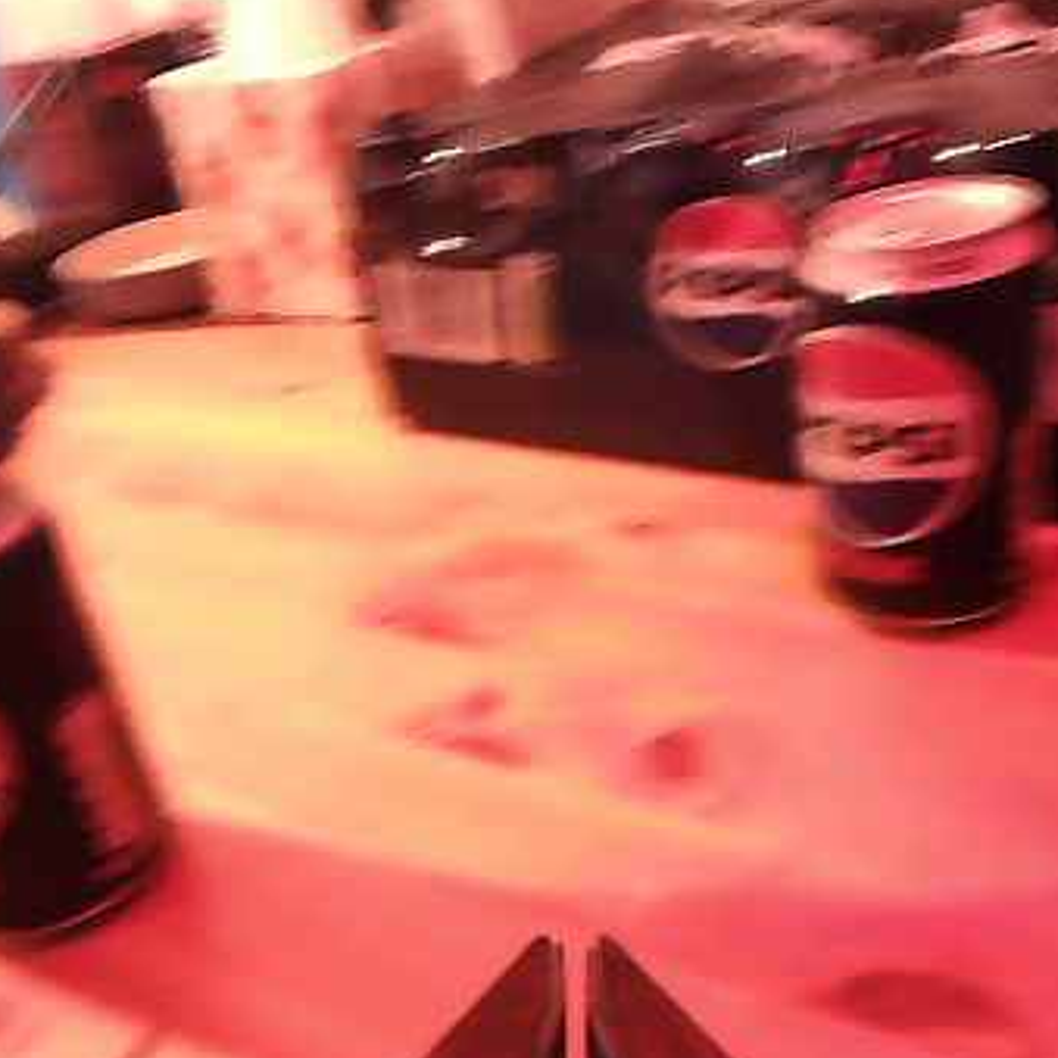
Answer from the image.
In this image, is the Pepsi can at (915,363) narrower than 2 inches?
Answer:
no
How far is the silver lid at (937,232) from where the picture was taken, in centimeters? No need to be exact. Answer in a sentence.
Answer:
Measured from the camera, the silver lid at (937,232) is 36 centimeters away.
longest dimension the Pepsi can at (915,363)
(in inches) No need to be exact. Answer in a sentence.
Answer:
The overall length of the Pepsi can at (915,363) works out to 5 inches.
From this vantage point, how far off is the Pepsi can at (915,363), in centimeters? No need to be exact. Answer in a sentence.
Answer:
The Pepsi can at (915,363) is at a depth of 37 centimeters.
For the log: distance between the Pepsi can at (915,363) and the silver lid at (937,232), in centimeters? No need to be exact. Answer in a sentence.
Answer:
The direct distance between the Pepsi can at (915,363) and the silver lid at (937,232) works out to 3 centimeters.
